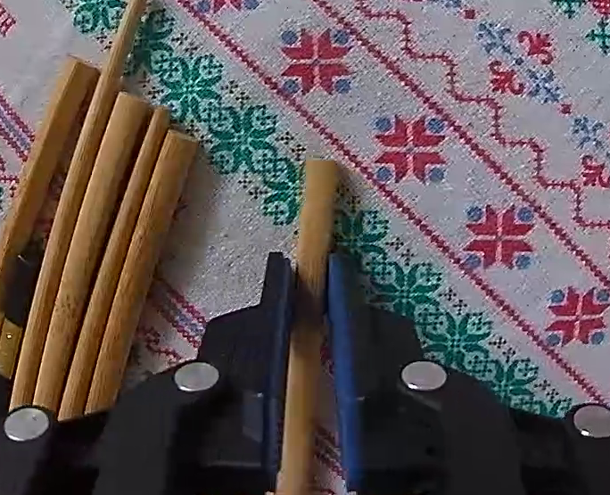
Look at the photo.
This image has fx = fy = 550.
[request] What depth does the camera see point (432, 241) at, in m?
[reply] 0.121
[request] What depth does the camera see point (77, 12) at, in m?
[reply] 0.124
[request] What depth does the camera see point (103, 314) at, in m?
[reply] 0.132
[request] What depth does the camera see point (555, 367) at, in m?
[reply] 0.123
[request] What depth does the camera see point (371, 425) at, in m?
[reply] 0.077
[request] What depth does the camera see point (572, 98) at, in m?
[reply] 0.108
